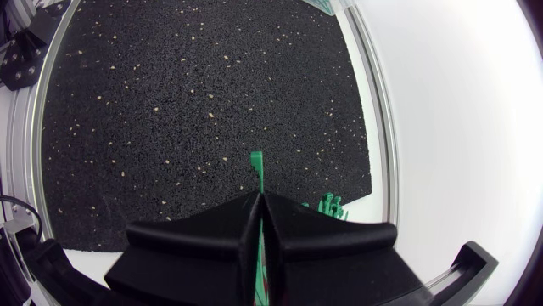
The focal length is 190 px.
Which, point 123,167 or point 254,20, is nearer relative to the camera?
point 123,167

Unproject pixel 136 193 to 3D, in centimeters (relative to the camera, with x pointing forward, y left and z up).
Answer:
(18.7, 15.1, -5.9)

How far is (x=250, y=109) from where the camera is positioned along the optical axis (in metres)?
0.267

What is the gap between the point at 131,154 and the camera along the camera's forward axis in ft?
0.625

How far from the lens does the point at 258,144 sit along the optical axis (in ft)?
0.873

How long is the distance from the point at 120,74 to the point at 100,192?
0.495 feet

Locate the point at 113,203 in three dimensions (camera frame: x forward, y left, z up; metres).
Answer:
(0.171, 0.180, -0.072)

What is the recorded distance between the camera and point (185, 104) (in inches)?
8.93

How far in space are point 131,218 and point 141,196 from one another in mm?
32

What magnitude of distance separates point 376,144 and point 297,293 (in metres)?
0.483

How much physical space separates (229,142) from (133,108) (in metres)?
0.134

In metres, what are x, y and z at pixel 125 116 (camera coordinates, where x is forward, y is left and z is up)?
(0.191, 0.168, 0.032)

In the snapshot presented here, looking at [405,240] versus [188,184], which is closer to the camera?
[188,184]

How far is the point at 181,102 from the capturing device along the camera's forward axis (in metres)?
0.225

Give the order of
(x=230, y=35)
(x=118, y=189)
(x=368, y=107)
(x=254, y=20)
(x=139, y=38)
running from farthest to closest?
(x=368, y=107) > (x=254, y=20) > (x=230, y=35) > (x=139, y=38) > (x=118, y=189)

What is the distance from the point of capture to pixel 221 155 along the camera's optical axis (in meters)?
0.242

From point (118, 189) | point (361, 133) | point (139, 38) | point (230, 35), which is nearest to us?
point (118, 189)

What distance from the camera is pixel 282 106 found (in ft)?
0.955

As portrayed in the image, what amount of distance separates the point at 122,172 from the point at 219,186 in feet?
0.408

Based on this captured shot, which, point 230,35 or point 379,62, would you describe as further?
point 379,62

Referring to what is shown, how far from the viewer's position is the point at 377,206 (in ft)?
1.331

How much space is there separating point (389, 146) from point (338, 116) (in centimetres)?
19.1

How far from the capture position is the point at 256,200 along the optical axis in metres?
0.090
